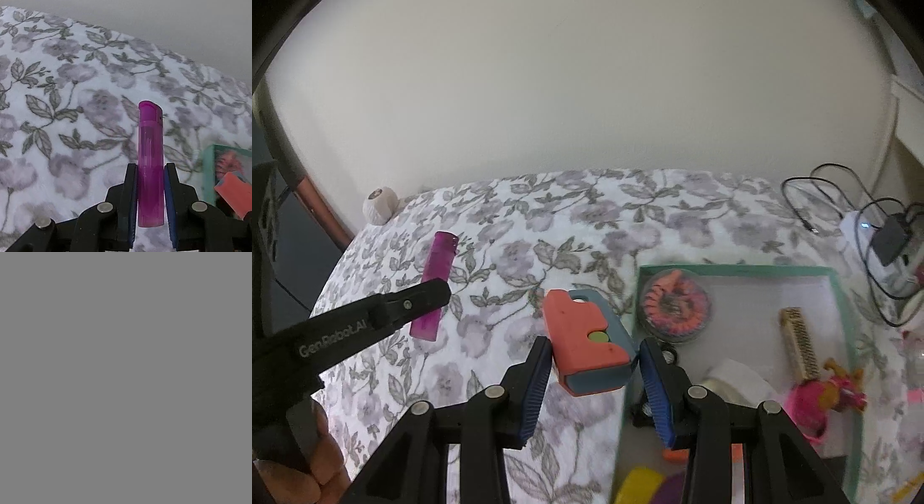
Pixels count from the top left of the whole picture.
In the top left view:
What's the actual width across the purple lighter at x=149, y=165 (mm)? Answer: About 16 millimetres.
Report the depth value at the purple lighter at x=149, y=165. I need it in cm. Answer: The purple lighter at x=149, y=165 sits about 12.1 centimetres away.
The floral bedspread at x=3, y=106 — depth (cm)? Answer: It's roughly 24.4 centimetres from the lens.
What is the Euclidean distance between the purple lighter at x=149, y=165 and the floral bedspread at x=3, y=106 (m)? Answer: Around 0.256 metres.
